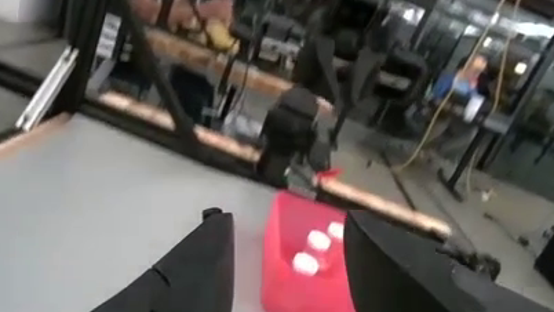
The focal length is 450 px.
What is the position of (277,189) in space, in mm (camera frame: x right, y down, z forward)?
(0, 58, 783)

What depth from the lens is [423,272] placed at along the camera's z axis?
0.076m

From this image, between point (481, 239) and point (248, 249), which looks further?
point (481, 239)

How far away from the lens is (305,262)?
0.473m

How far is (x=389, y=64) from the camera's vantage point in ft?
1.580

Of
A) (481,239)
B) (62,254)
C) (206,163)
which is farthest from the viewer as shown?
(481,239)

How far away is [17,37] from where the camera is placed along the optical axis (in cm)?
323.8

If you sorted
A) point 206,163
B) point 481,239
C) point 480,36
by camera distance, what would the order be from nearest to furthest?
point 206,163
point 481,239
point 480,36

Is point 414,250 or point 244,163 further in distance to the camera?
point 244,163

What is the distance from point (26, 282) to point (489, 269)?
2.316ft

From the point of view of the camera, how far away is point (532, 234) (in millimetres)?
4189

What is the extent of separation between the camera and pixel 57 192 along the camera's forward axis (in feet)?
1.712

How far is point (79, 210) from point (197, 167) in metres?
0.261

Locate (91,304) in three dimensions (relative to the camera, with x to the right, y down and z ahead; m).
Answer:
(-0.164, 0.131, 0.391)

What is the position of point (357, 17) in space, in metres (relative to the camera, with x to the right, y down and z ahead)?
(0.083, -0.144, 0.477)

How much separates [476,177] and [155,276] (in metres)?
5.185

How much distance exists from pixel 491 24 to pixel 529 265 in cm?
225.3

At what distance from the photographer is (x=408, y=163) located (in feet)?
15.655

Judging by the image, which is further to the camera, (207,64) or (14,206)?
(207,64)

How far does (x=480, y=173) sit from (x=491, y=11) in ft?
5.259

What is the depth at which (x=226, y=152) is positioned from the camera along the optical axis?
0.808m

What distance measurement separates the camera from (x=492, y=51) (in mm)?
4440

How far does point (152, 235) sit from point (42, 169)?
0.172 m
